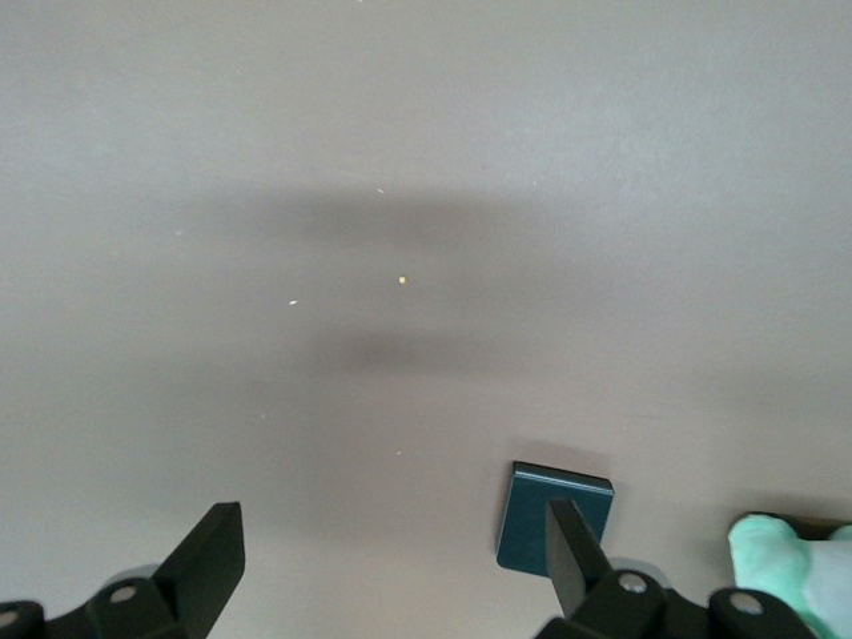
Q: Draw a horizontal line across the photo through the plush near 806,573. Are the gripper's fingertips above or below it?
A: Above.
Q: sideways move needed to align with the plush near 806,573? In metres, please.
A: 0.234 metres right.
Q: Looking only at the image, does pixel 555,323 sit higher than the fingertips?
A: Yes.
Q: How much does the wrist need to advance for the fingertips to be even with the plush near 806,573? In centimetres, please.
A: Approximately 12.3 centimetres.
